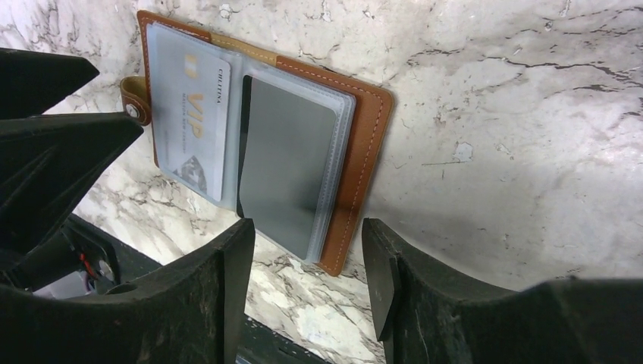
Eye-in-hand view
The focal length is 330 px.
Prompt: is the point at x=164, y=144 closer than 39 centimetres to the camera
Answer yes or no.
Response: Yes

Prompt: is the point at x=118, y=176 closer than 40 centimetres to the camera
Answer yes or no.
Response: Yes

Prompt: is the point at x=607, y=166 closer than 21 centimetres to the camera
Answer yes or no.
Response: Yes

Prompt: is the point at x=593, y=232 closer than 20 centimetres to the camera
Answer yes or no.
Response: Yes

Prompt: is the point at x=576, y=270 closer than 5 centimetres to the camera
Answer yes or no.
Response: No

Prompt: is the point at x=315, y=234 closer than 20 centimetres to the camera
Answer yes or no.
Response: Yes

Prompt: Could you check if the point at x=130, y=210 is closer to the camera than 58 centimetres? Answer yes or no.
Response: Yes

